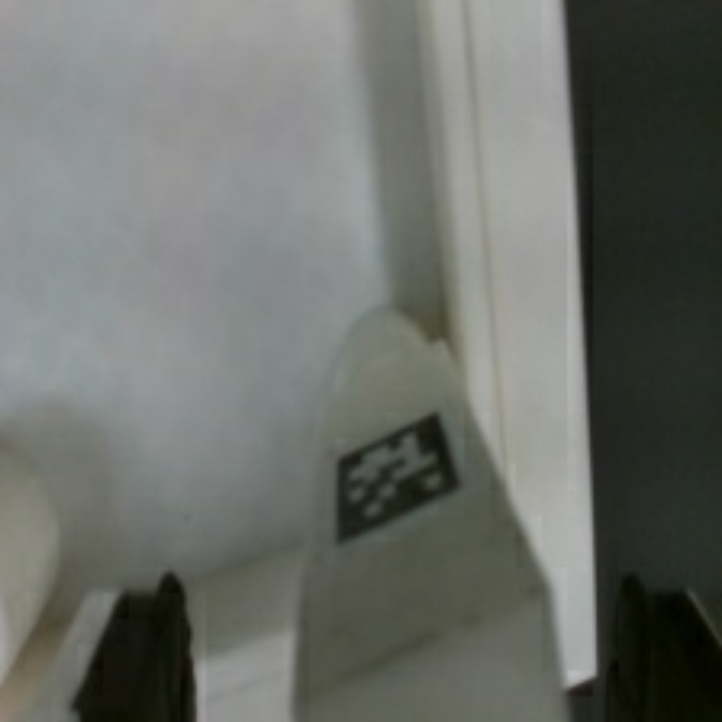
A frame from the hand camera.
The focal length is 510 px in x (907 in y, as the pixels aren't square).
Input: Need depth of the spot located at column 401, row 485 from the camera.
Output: 8.6 cm
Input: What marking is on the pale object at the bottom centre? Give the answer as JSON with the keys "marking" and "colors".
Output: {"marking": "square blocky code tag", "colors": ["black", "white"]}
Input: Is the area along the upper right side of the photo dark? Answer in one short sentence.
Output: Yes, the area along the upper right side is dark.
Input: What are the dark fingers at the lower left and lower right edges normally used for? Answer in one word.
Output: Gripping
